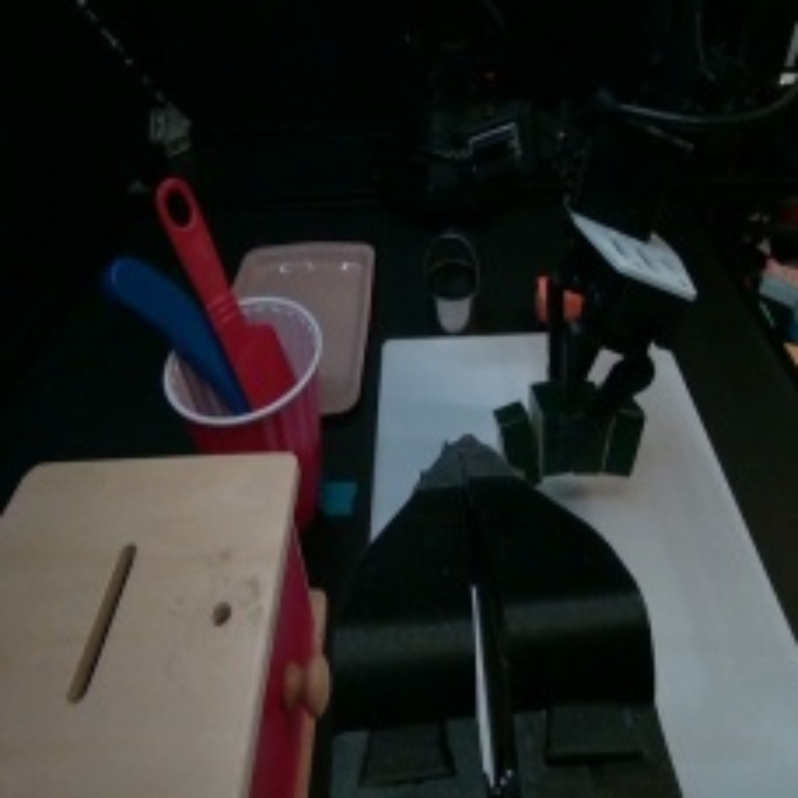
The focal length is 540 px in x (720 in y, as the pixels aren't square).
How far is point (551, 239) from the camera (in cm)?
57.4
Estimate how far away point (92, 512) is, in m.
0.234
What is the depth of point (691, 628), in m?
0.298
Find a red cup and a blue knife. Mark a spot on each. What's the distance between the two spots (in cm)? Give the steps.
Red cup: pixel (292, 421), depth ≈ 29.0 cm
Blue knife: pixel (131, 281), depth ≈ 27.3 cm
Offset across the image ≈ 9.5 cm
Depth offset = 29.0 - 27.3 = 1.7 cm
Total distance = √(offset across the image² + depth offset²) = √(9.5² + 1.7²) = 9.7 cm
